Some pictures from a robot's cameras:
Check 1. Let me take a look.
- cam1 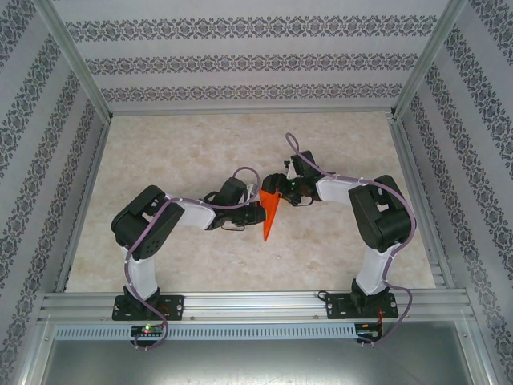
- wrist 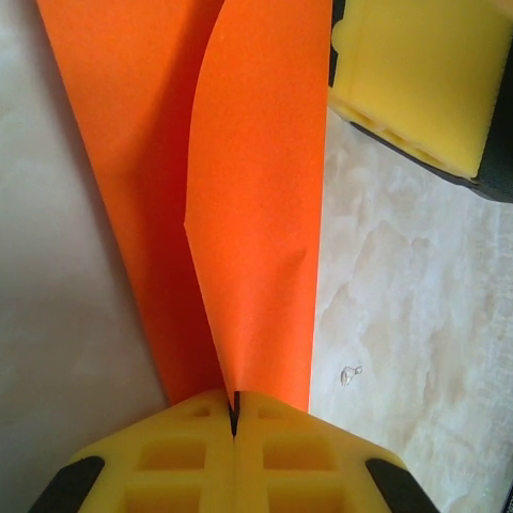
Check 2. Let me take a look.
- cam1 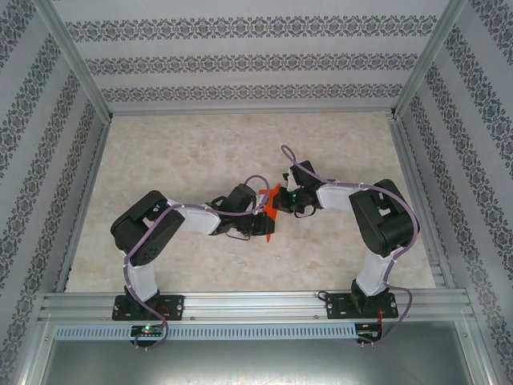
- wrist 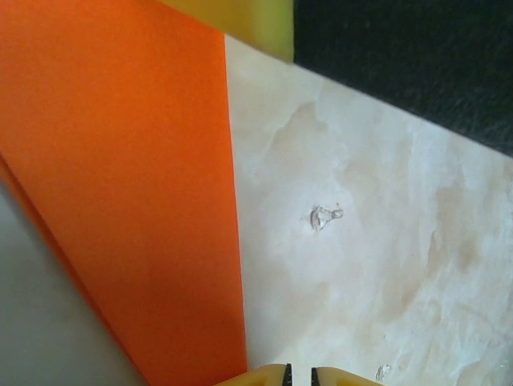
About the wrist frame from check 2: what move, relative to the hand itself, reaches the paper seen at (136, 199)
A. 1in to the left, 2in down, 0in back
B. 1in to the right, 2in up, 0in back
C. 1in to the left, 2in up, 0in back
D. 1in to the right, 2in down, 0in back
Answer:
C
